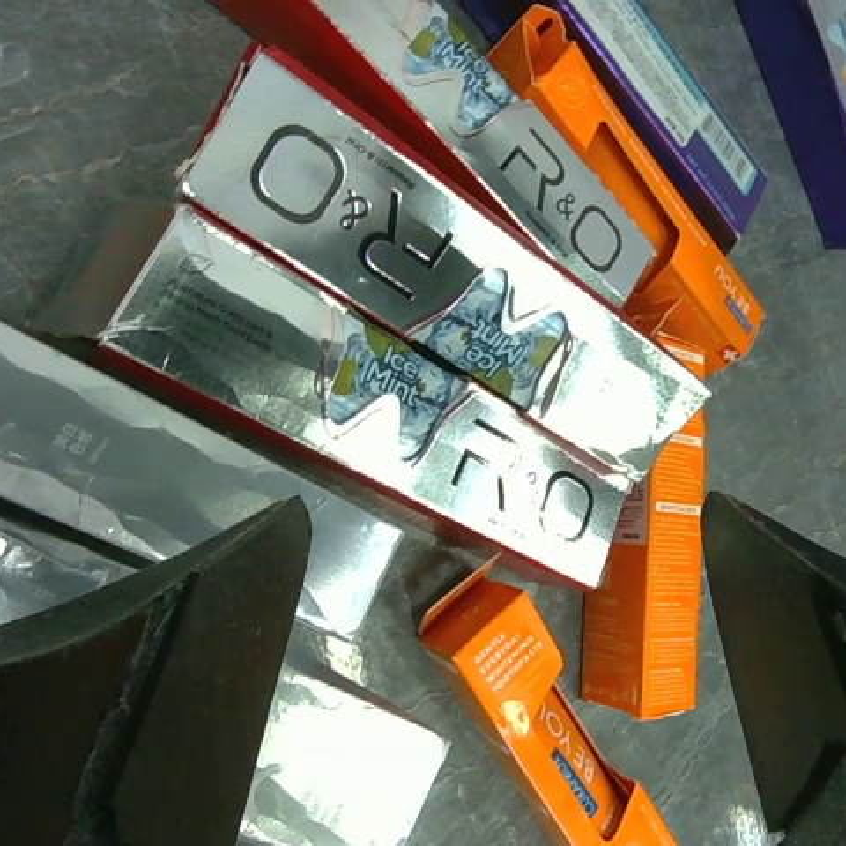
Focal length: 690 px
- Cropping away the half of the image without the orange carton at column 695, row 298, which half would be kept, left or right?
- right
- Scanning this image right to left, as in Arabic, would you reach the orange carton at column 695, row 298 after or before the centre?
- before
